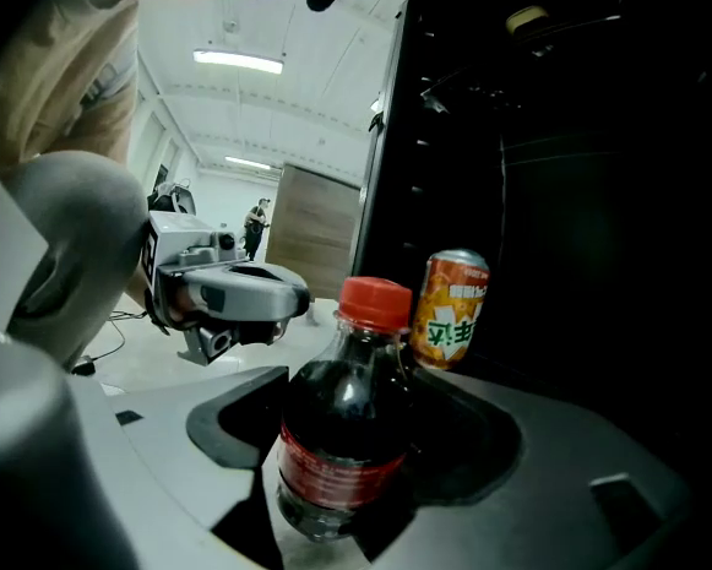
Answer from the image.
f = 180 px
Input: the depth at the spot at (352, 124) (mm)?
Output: 2753 mm
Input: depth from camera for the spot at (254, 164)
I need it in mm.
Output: 4590 mm
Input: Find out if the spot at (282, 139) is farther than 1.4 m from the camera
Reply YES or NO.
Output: YES
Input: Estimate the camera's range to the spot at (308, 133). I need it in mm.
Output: 3167 mm
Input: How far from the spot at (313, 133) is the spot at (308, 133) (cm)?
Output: 12.8 cm
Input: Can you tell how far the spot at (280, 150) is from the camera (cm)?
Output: 393.5 cm
